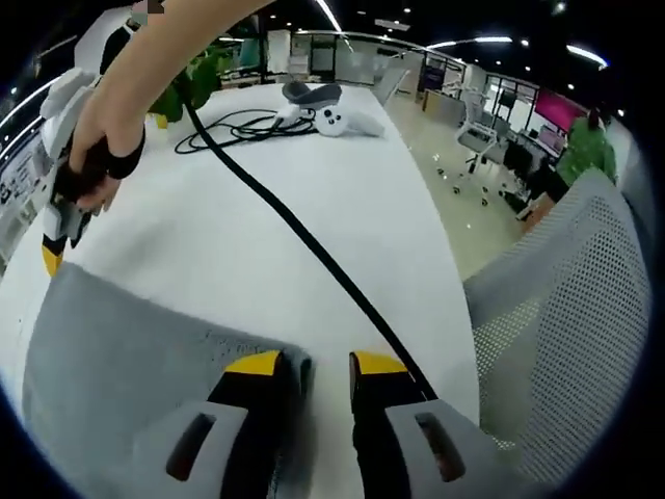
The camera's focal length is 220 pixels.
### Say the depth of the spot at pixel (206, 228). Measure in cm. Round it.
19 cm

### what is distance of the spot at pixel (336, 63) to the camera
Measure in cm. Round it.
446 cm

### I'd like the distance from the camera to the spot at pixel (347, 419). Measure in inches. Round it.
4 in

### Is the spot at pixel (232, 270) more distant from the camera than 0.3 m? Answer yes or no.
no

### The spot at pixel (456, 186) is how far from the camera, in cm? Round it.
199 cm

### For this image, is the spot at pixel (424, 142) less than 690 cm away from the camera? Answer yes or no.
yes

